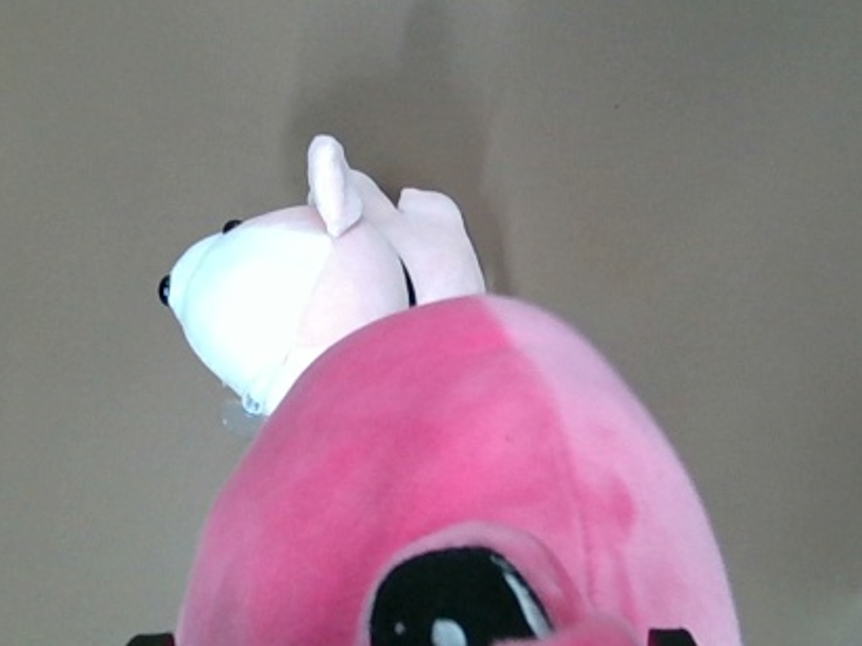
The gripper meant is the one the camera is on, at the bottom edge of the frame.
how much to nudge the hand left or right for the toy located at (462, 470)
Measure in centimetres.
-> right: 1.0 cm
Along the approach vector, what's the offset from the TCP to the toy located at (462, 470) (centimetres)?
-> 0.7 cm
